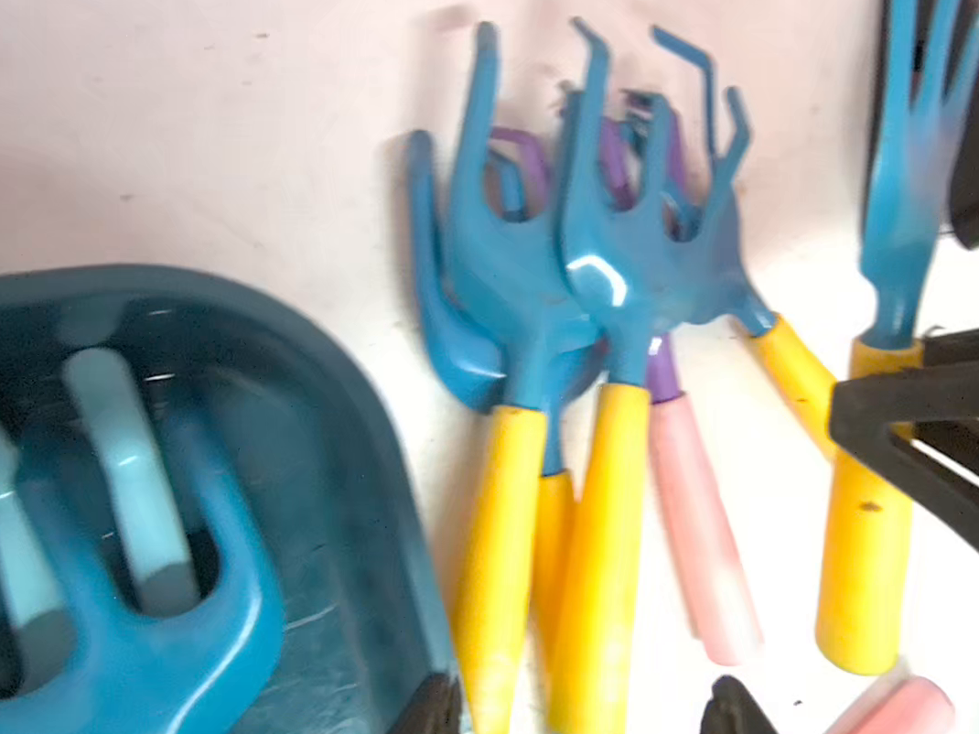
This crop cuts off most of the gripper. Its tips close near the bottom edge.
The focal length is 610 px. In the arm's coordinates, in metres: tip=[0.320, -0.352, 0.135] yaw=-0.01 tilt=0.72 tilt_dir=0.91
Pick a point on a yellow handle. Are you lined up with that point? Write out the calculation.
Yellow handle: pixel (595, 626)
Where the gripper would land if lowered straight down: (403, 558)
Gap right in the image ≈ 0.049 m
Gap up in the image ≈ -0.017 m
Image right, in the arm's axes = (cos(yaw), sin(yaw)) = (cos(-0.01), sin(-0.01)) = (1.000, -0.010)
Image up, in the arm's axes = (-sin(yaw), cos(yaw)) = (0.010, 1.000)
Move = gap right × image right + gap up × image up = 0.049 × (1.000, -0.010) + (-0.017) × (0.010, 1.000) = (0.049, -0.017) m
Target = tip + move = (0.320, -0.352) + (0.049, -0.017) = (0.369, -0.369) m
Distance to move = √(0.049² + (-0.017)²) = 0.052 m
Lined up (within 0.02 m)? 0.052 ≥ 0.02, so no
